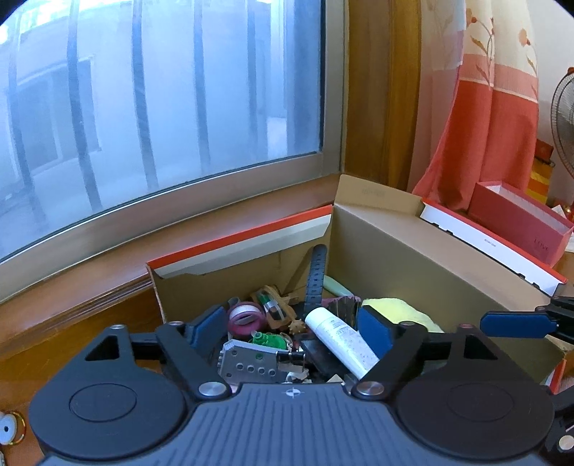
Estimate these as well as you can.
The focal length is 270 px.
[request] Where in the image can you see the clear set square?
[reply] I'd need a view that shows the clear set square, and this one doesn't.
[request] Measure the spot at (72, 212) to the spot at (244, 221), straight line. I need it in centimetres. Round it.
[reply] Close to 26 cm.
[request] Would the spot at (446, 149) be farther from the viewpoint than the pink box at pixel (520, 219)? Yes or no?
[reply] yes
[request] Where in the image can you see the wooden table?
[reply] (127, 312)
